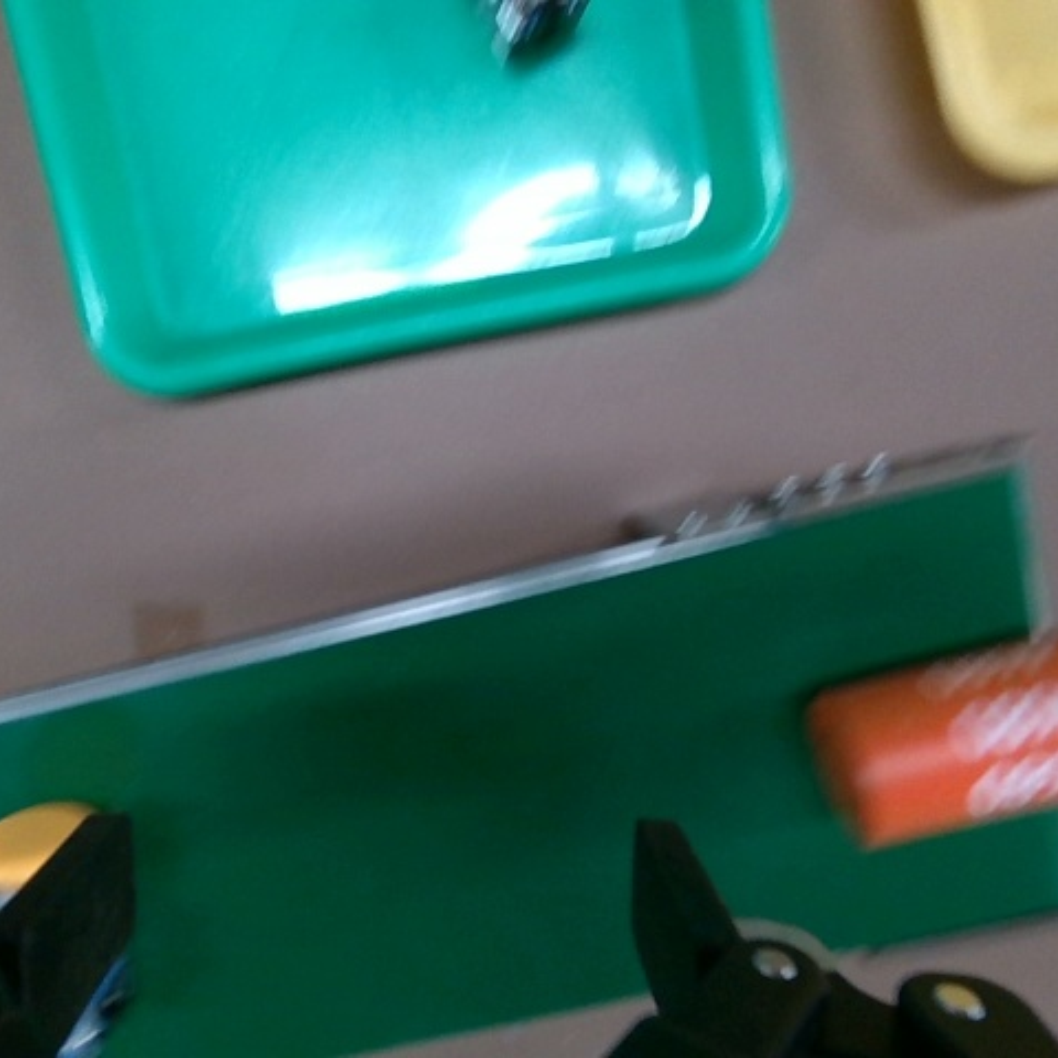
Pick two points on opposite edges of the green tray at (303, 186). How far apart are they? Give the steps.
Real size: about 25.6 cm
Opposite edges: (54, 198), (785, 198)
Size in pixels = 785 - 54 = 731 px
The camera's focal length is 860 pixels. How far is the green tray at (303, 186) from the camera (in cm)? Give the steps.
Depth = focal length * real size / size in pixels = 860 * 25.6 / 731 = 30.1 cm
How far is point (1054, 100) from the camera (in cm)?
30.0
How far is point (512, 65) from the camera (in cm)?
30.7
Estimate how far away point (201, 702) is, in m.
0.28
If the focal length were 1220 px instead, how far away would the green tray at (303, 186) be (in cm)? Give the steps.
Depth = focal length * real size / size in pixels = 1220 * 25.6 / 731 = 42.7 cm
